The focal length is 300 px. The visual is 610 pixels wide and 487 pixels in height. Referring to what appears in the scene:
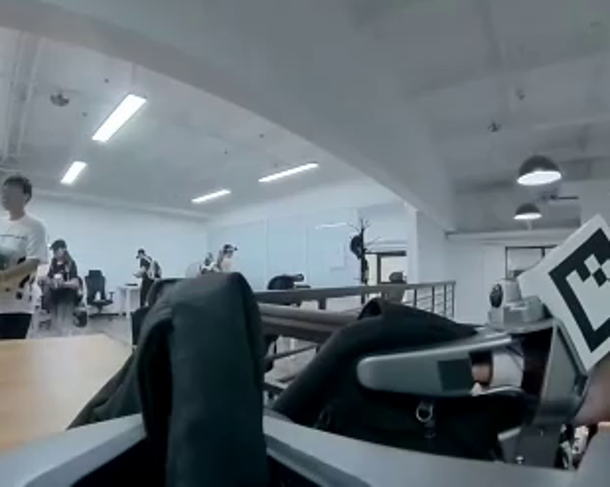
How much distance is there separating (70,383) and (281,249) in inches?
225.93

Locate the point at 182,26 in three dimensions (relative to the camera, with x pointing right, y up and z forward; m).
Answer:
(-0.528, 1.116, 1.239)

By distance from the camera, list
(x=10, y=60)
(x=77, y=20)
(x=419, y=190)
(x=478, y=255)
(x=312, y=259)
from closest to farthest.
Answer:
(x=77, y=20) < (x=10, y=60) < (x=419, y=190) < (x=312, y=259) < (x=478, y=255)

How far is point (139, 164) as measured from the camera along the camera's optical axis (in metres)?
5.813

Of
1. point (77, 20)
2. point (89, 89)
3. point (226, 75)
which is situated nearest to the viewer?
point (77, 20)

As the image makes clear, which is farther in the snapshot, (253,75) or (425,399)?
(253,75)

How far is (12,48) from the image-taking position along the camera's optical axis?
1.799 meters

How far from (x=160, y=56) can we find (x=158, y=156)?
5.133 m

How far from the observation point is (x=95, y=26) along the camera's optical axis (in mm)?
912

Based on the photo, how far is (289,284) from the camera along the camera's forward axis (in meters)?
2.408

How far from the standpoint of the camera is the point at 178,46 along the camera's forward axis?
1.220 metres

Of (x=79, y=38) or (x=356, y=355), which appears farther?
(x=79, y=38)

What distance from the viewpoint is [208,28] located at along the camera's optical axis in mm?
1373

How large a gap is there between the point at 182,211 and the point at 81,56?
4.354 metres

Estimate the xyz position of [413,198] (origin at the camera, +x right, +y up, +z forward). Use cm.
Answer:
(162.3, 67.0, 459.4)

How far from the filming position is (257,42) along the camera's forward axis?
66.28 inches

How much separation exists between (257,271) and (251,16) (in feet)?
17.114

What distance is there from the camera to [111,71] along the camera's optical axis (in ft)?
9.849

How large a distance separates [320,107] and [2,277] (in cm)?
248.2

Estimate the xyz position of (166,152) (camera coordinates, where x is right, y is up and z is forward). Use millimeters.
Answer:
(-2756, 1966, 5607)

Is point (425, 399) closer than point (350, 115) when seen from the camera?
Yes

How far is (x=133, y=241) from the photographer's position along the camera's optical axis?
20.551 feet

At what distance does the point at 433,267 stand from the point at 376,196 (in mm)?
1894
